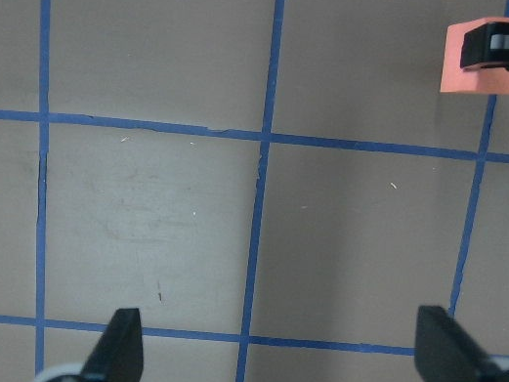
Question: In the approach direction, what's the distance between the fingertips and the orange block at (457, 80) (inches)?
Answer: about 11.7 in

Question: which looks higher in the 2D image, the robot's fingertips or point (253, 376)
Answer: the robot's fingertips

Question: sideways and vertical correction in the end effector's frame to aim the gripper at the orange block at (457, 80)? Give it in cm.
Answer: 18.0 cm to the right, 9.6 cm up

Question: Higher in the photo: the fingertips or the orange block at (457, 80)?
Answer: the orange block at (457, 80)

